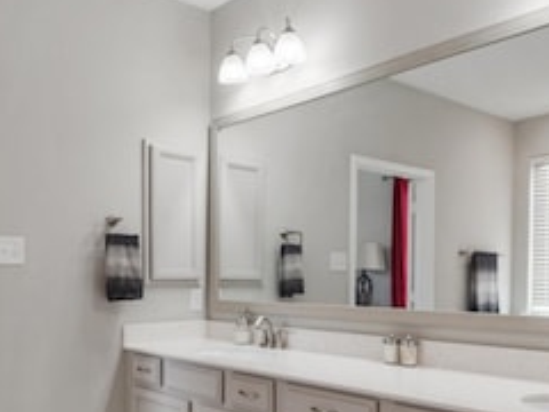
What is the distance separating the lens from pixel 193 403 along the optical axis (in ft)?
7.90

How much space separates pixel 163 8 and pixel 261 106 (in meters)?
0.77

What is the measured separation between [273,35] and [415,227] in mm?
1255

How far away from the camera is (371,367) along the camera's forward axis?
7.39 feet

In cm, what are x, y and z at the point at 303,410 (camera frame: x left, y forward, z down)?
(-9, 197, 71)

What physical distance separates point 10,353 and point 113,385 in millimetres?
551

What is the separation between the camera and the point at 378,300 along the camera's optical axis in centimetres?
249

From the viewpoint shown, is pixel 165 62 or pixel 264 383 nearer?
pixel 264 383

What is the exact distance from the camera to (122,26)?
3.01 meters

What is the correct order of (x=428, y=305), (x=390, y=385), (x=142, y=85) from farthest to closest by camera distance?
1. (x=142, y=85)
2. (x=428, y=305)
3. (x=390, y=385)

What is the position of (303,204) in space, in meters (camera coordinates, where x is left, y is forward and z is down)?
(-0.12, 2.88, 0.01)

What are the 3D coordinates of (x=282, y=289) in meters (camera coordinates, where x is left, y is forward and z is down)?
(-0.02, 2.88, 0.42)

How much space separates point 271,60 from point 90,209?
111 centimetres

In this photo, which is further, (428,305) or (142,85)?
(142,85)

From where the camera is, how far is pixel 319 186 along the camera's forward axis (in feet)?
9.21

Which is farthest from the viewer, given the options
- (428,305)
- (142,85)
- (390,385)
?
(142,85)

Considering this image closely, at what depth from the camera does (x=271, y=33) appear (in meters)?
3.04

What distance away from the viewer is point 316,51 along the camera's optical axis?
112 inches

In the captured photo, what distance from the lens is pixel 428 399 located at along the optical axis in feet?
5.32

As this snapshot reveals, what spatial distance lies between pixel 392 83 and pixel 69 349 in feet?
6.05

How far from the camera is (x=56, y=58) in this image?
2749 mm

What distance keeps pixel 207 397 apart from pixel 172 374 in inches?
10.3
